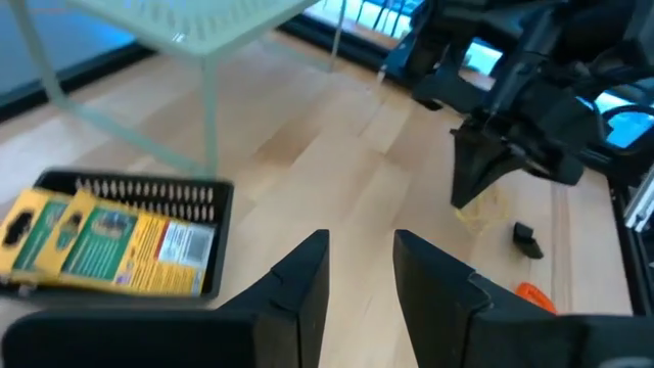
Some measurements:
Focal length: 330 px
> Should the yellow packet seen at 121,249 be moved right or left so that it lands in the horizontal middle of the photo?
Right
> which way from the gripper is the small black basket seen at 191,199 in the image, left or right?
Left
